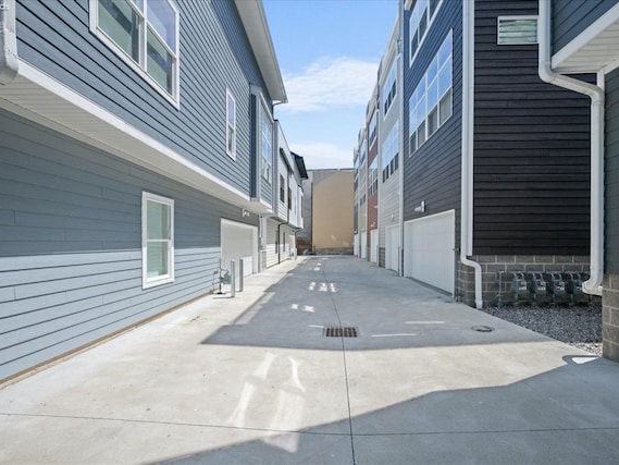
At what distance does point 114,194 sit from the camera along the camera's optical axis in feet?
17.2

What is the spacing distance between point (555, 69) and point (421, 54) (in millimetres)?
7694

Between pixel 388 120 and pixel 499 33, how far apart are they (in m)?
9.68

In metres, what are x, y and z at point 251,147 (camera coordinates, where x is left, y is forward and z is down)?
(1.72, 11.40, -2.54)

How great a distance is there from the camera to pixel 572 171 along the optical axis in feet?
23.8

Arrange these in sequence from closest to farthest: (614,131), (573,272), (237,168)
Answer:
(614,131), (573,272), (237,168)

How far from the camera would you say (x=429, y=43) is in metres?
10.3

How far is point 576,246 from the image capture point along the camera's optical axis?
23.7 ft

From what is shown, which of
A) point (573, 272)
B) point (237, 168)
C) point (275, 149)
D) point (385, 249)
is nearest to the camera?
point (573, 272)

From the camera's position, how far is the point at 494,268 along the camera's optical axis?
7.35 metres

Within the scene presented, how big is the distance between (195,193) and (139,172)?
97.4 inches

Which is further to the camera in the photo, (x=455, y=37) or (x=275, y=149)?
(x=275, y=149)

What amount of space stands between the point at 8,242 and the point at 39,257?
1.30 feet

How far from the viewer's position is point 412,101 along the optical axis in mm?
12425

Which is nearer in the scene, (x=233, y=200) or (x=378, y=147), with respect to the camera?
(x=233, y=200)

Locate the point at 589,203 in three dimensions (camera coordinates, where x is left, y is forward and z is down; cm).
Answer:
(-534, 719, -56)

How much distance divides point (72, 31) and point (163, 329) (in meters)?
3.90

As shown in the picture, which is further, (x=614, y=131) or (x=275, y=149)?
(x=275, y=149)

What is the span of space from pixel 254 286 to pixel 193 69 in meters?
5.99

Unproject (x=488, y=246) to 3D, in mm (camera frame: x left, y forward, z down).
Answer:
(-3501, 7371, 276)

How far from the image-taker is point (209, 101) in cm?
772

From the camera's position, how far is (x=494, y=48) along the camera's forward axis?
738 centimetres

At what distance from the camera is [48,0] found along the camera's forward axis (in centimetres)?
332
